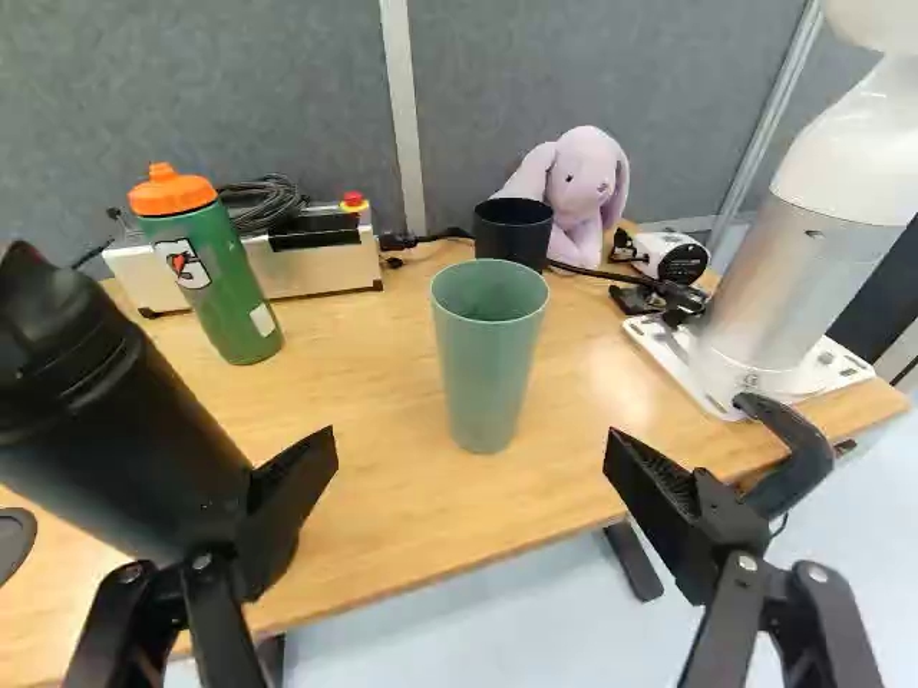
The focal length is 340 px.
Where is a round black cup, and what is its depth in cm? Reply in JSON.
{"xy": [512, 237], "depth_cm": 34.3}
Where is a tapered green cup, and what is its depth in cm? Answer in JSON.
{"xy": [486, 386], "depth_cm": 25.7}
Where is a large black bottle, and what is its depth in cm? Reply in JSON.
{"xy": [101, 430], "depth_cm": 11.7}
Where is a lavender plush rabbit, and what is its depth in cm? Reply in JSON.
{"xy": [587, 181], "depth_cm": 50.2}
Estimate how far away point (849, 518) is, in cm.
96.6
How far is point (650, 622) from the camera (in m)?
0.790
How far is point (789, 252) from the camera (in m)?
0.325
